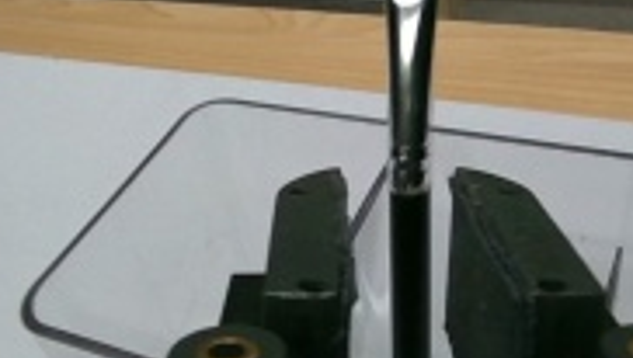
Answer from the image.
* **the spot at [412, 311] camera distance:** 12.1 centimeters
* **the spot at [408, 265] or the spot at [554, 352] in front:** The spot at [554, 352]
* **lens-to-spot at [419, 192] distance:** 11.4 centimeters
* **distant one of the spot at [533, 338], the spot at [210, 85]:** The spot at [210, 85]
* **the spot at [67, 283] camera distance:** 12.6 centimeters
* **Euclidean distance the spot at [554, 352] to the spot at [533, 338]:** 0.3 centimeters
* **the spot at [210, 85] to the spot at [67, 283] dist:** 23.6 centimeters
